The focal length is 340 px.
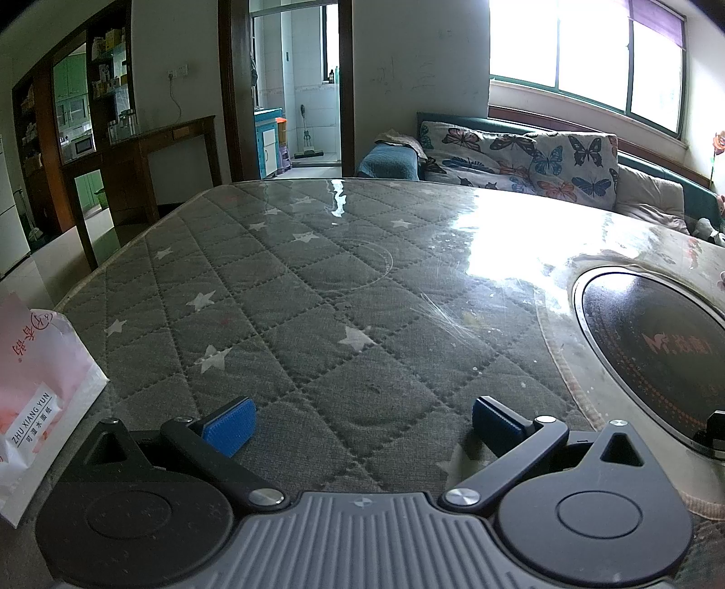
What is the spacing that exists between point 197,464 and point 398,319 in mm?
165

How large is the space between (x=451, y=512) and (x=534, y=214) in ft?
1.448

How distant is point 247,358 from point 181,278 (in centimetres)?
13.6

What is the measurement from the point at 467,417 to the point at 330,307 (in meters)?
0.118

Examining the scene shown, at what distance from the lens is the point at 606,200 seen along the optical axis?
1.423 meters

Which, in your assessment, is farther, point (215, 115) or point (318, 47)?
point (318, 47)

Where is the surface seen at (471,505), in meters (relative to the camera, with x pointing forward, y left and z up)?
(0.062, -0.023, -0.040)

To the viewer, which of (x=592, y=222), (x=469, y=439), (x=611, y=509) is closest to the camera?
(x=611, y=509)

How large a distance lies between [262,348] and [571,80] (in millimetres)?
2986

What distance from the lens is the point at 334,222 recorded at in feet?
1.154

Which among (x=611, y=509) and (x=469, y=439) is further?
(x=469, y=439)

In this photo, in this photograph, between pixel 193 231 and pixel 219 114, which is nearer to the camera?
pixel 193 231

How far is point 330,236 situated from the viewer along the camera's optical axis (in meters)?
0.324

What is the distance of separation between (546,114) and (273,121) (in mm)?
2437

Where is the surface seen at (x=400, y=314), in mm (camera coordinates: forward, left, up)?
(224, -24, 4)

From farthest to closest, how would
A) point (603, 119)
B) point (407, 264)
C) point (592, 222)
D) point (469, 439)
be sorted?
point (603, 119)
point (592, 222)
point (407, 264)
point (469, 439)

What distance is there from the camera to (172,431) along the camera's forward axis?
0.088m

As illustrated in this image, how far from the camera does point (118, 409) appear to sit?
0.153 metres

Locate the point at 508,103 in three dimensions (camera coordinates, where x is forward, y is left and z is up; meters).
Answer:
(1.891, -1.042, 1.564)

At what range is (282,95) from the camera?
3301 millimetres

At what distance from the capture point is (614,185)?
4.535 feet

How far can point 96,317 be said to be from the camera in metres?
0.223

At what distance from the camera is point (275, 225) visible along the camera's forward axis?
1.147 feet
